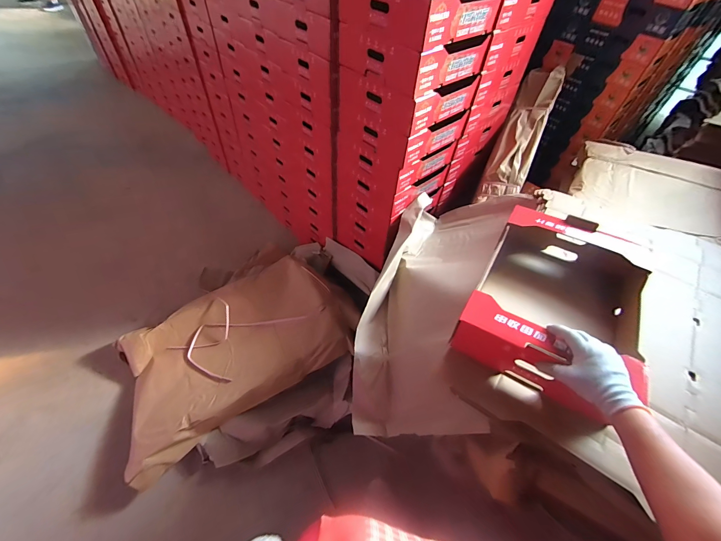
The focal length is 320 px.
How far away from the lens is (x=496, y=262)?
0.779 meters

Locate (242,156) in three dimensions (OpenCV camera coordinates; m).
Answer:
(-0.708, -0.682, 1.890)

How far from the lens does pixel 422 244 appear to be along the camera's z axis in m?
1.223

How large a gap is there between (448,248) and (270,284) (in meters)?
0.798

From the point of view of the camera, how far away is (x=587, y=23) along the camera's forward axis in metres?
1.258

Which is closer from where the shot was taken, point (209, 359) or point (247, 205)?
point (209, 359)

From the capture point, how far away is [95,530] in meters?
1.021

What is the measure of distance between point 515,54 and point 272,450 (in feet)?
5.176

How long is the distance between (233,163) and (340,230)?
3.783 ft

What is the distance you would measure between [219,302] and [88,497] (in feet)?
2.467

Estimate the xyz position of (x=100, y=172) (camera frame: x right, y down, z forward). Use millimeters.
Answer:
(-1760, -664, 2134)

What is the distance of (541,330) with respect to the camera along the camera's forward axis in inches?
22.23

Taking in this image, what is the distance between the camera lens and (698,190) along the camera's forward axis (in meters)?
1.110

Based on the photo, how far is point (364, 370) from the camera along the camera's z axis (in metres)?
0.951

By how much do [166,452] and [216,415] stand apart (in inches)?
7.00

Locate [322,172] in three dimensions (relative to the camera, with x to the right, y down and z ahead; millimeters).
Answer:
(-156, -397, 1283)

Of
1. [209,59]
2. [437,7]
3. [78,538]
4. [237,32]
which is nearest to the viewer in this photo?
[437,7]

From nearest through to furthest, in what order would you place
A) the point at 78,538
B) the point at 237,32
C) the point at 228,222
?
1. the point at 78,538
2. the point at 237,32
3. the point at 228,222

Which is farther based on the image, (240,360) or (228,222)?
(228,222)

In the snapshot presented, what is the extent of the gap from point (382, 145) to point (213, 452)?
3.891 ft

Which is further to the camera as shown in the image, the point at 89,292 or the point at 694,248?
the point at 89,292

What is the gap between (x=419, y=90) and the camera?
794 millimetres

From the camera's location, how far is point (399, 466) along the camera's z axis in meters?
1.234
